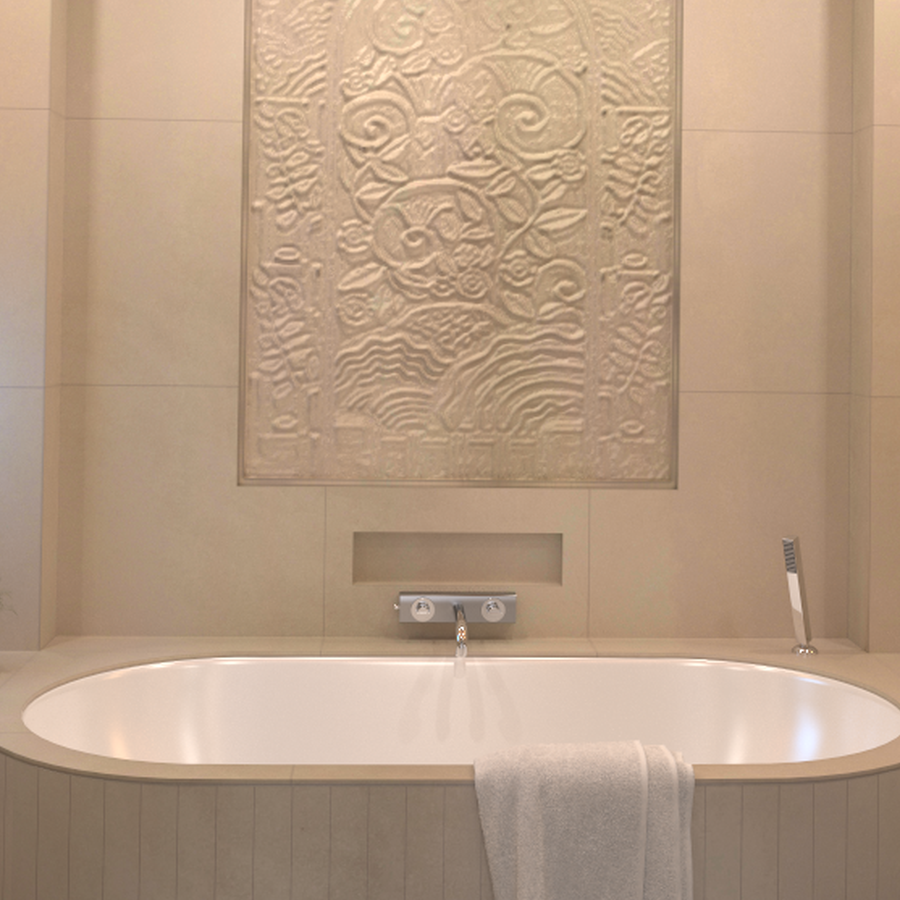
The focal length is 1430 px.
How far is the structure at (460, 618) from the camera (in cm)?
333.8
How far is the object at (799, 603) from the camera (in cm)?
333.8
